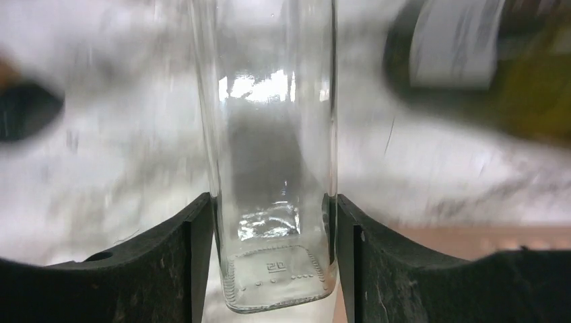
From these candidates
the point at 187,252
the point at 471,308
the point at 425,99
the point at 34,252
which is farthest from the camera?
the point at 34,252

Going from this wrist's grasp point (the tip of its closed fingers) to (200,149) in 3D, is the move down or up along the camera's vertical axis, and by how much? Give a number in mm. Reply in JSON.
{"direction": "up", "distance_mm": 27}

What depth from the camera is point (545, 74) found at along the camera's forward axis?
0.077 metres

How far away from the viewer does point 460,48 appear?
0.098m

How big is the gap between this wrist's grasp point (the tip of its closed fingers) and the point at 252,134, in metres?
0.037

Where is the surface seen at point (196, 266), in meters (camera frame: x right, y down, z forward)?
(-0.032, 0.036, 0.101)

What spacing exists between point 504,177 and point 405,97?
9.9 cm

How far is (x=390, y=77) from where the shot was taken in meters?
0.162

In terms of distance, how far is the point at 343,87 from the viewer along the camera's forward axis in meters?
0.164

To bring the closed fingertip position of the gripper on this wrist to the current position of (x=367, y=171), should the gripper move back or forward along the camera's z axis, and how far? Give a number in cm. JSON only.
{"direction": "forward", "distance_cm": 3.2}

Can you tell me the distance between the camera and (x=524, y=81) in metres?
0.083

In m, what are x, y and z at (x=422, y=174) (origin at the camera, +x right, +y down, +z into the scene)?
(0.087, 0.007, 0.187)

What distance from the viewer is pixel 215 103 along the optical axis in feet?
0.482

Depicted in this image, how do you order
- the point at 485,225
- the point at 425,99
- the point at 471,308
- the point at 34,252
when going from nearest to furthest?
the point at 471,308
the point at 425,99
the point at 34,252
the point at 485,225

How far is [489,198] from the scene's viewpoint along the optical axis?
0.655 ft

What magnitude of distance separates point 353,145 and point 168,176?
0.109 meters

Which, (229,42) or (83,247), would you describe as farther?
(83,247)

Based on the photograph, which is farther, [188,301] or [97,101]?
[97,101]

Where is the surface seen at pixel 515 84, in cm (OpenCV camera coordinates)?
(6.8, -2.3, 8.6)

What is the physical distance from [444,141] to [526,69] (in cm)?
10.8

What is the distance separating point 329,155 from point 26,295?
14.4cm

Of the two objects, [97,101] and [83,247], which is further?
[83,247]

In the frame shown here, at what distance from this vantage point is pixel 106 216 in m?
0.167

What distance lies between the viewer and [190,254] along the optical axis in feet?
0.313

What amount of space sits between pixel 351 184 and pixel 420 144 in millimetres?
49

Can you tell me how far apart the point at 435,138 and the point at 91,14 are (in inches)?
7.83

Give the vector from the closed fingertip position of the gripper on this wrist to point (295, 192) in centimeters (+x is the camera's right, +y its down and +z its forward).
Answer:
(1.0, -0.3, 1.5)
